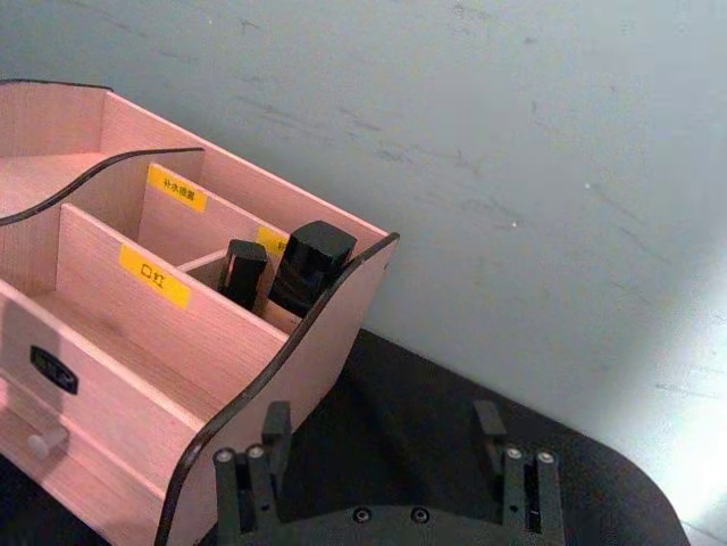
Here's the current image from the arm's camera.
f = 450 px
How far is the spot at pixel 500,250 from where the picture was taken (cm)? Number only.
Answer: 39.5
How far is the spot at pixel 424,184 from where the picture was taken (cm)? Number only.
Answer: 39.2
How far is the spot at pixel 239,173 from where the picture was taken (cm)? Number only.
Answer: 33.3
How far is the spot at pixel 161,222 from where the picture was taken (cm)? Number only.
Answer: 30.7
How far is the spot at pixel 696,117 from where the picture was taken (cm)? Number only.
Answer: 32.0
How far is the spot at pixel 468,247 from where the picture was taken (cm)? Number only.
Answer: 40.2
